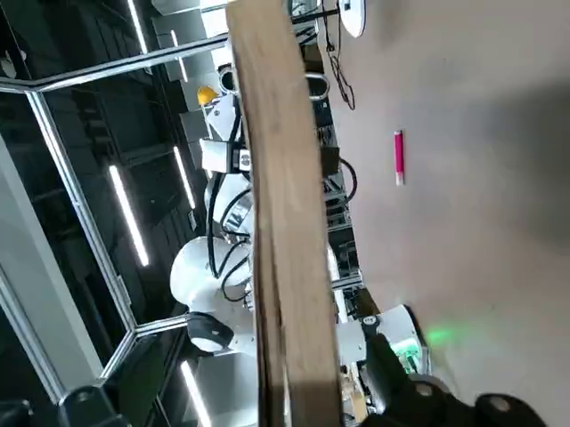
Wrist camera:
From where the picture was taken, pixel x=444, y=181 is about 61.5 cm away.
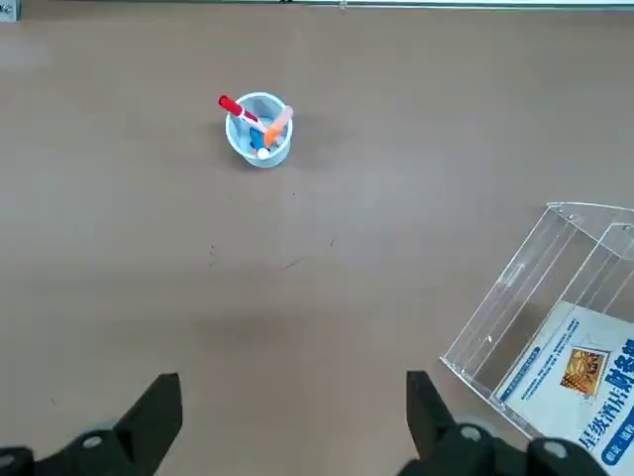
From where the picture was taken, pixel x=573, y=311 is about 52.4 cm away.
